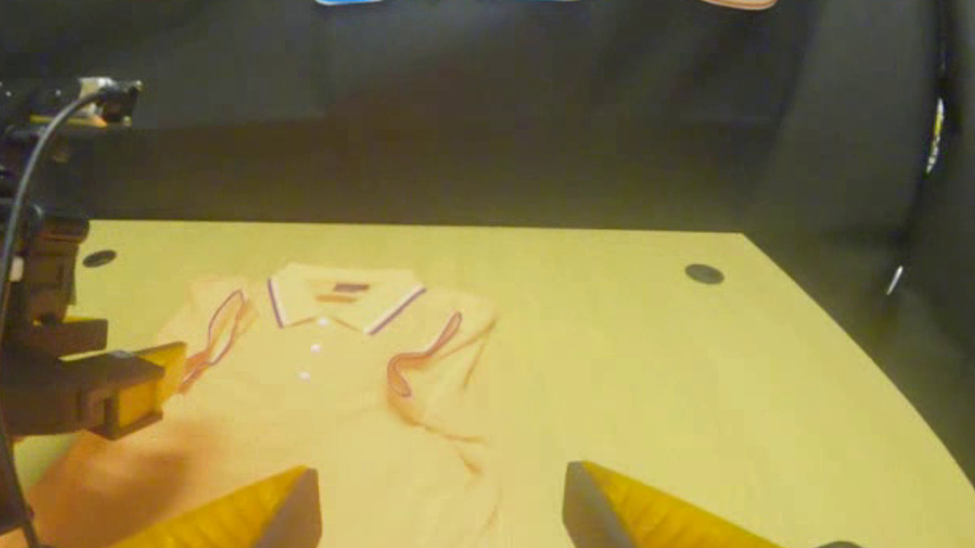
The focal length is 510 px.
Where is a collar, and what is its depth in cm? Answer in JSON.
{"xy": [356, 297], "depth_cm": 55.1}
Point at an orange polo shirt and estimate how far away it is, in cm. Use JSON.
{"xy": [328, 373], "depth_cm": 43.8}
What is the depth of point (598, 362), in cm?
45.6
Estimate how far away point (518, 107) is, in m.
0.63
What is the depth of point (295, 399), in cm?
40.5
